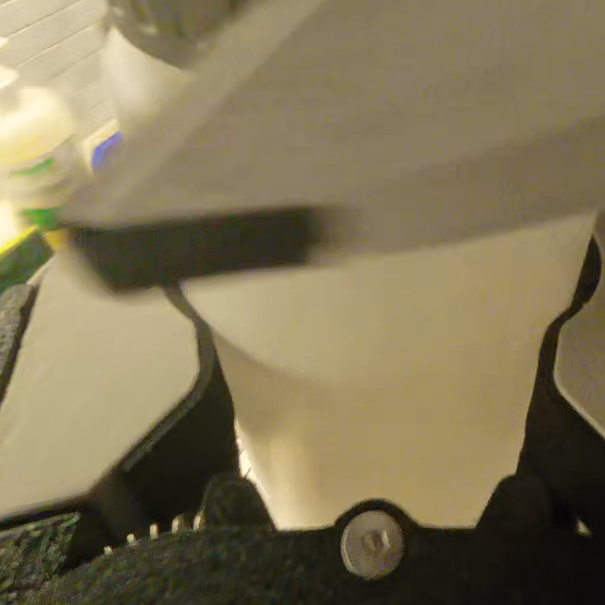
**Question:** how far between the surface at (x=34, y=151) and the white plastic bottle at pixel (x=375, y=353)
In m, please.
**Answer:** 0.472 m.

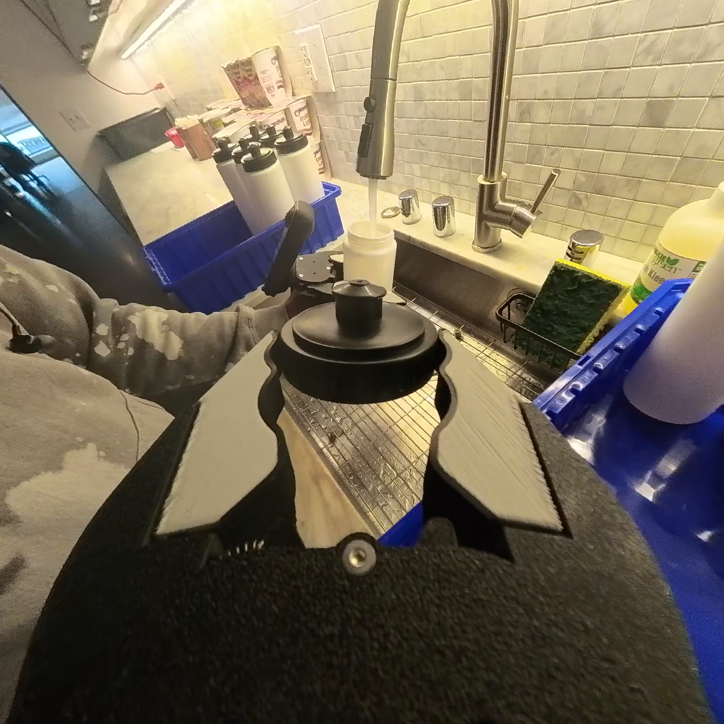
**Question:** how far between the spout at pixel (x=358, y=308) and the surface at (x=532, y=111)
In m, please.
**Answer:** 0.542 m.

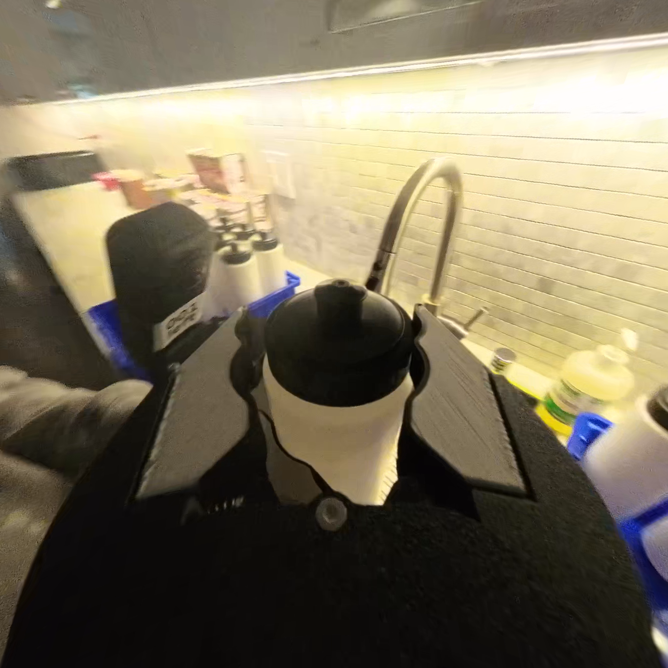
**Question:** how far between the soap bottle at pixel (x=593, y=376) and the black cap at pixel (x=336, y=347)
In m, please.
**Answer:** 0.483 m.

